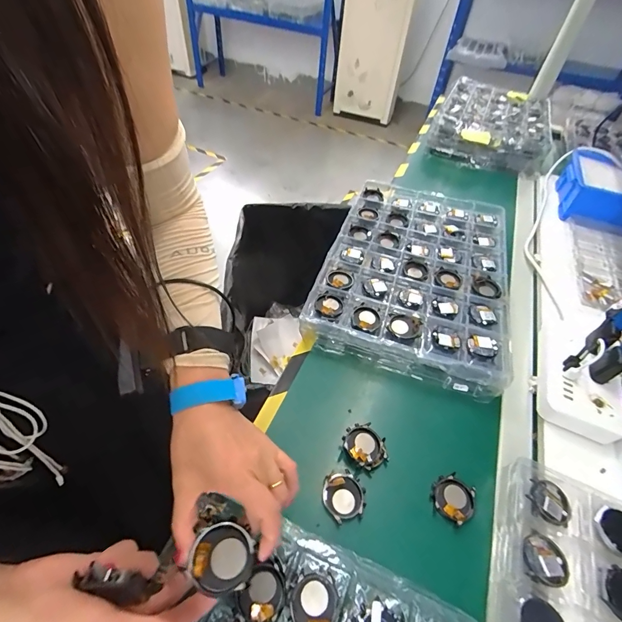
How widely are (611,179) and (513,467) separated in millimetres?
743

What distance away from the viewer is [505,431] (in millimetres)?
513

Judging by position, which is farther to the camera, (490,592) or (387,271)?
(387,271)

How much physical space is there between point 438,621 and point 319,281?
43.5cm

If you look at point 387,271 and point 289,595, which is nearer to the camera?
point 289,595

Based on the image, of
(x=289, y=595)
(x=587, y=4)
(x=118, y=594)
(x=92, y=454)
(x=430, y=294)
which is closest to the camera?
(x=118, y=594)

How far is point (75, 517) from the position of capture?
14.05 inches

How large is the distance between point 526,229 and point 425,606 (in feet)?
2.542

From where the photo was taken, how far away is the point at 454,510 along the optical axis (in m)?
0.395

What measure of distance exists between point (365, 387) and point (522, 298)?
0.383 metres

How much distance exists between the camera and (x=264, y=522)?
10.13 inches

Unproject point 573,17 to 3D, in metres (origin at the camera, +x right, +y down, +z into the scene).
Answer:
(0.742, -0.829, 1.004)

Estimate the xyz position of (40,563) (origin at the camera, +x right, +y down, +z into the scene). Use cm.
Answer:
(-18.0, 16.8, 23.7)

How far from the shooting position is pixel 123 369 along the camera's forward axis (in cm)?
31.5

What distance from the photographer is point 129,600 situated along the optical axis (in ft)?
0.760

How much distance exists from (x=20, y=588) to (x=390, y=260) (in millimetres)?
600

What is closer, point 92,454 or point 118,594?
point 118,594

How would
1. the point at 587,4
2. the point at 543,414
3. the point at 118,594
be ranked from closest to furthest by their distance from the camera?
the point at 118,594, the point at 543,414, the point at 587,4

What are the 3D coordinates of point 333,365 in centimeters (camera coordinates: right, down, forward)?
(3.4, 8.1, 52.9)

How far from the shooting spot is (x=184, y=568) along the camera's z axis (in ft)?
0.828

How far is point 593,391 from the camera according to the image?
1.551 ft

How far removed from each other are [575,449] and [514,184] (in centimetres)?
72.1

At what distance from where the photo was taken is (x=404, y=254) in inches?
25.55
